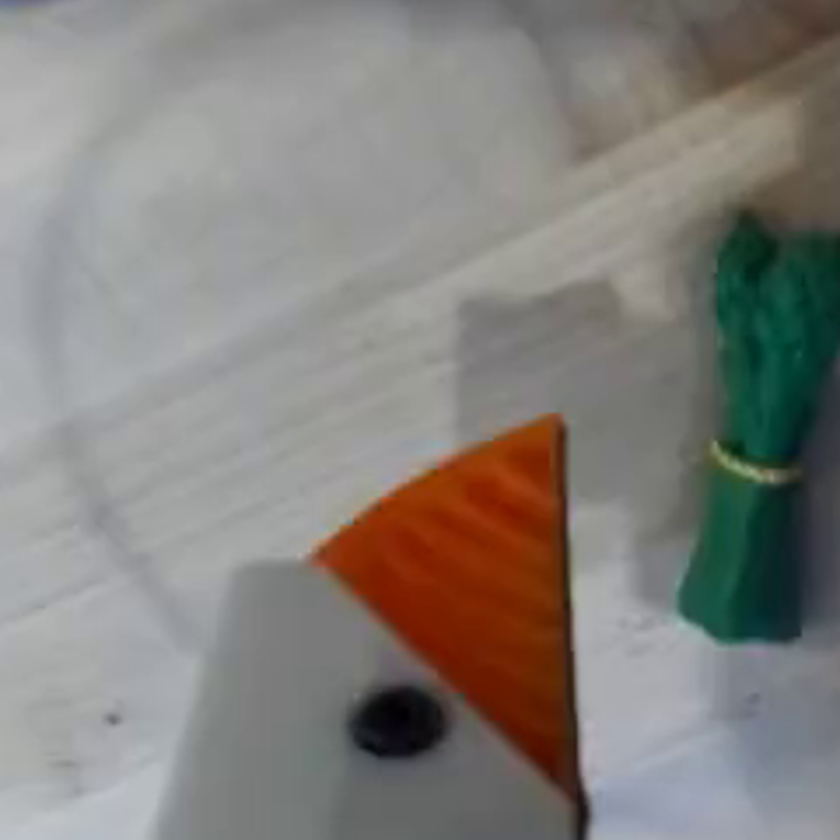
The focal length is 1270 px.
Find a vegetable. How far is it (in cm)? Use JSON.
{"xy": [771, 428], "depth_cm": 27.7}
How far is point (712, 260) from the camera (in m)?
0.294
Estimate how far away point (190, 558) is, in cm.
32.6
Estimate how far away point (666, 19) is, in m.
0.285
